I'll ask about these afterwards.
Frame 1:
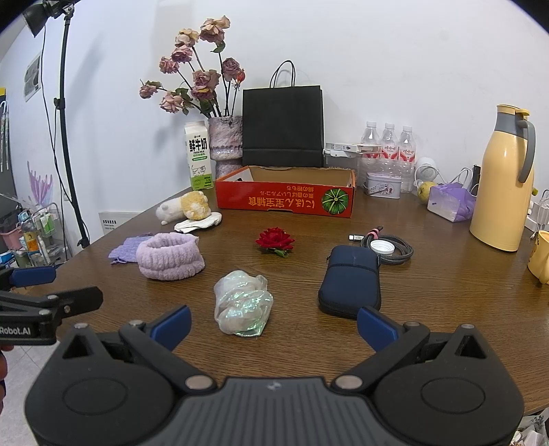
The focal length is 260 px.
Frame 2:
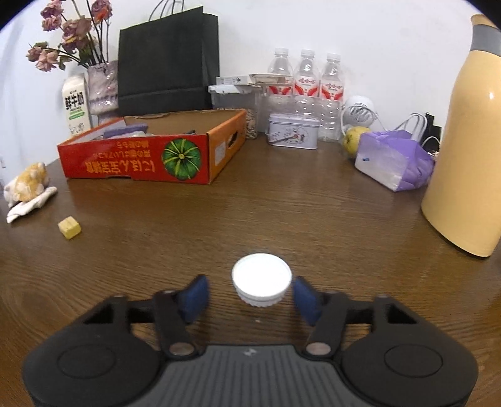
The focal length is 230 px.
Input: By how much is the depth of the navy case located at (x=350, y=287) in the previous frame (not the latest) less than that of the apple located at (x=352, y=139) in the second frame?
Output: 107 millimeters.
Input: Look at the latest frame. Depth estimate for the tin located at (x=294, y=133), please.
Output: 440 millimeters.
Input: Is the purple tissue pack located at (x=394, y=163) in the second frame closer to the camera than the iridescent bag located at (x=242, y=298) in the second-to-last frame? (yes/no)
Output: No.
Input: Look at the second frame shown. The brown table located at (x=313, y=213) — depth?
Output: 255 millimeters.
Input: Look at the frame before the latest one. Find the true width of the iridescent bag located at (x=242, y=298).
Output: 57 millimeters.
